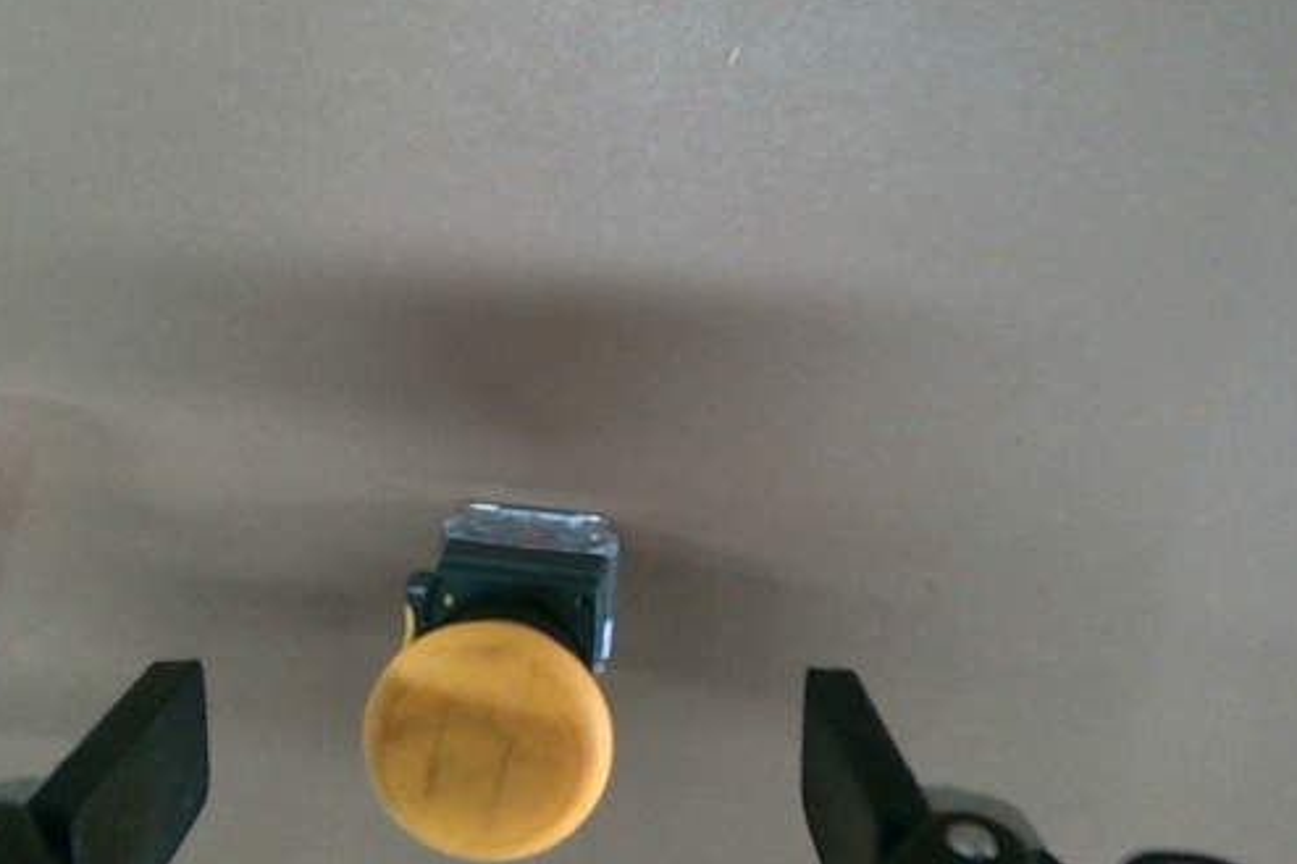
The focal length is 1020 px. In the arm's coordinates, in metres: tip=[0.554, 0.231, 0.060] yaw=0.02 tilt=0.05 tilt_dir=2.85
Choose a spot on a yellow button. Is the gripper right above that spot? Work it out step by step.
Yellow button: pixel (489, 736)
Going straight down, the gripper lands at: (514, 694)
Offset right in the picture: about -0.003 m
Offset up in the picture: about -0.002 m
Picture right, in the arm's axes = (cos(yaw), sin(yaw)) = (cos(0.02), sin(0.02)) = (1.000, 0.020)
Picture up, in the arm's axes = (-sin(yaw), cos(yaw)) = (-0.020, 1.000)
Move = offset right * picture right + offset up * picture up = -0.003 * (1.000, 0.020) + (-0.002) * (-0.020, 1.000) = (-0.003, -0.002) m
New position = tip + move = (0.554, 0.231) + (-0.003, -0.002) = (0.551, 0.229) m
Distance to move = sqrt((-0.003)^2 + (-0.002)^2) = 0.004 m
Lined up (within 0.02 m)? 0.004 < 0.02, so yes
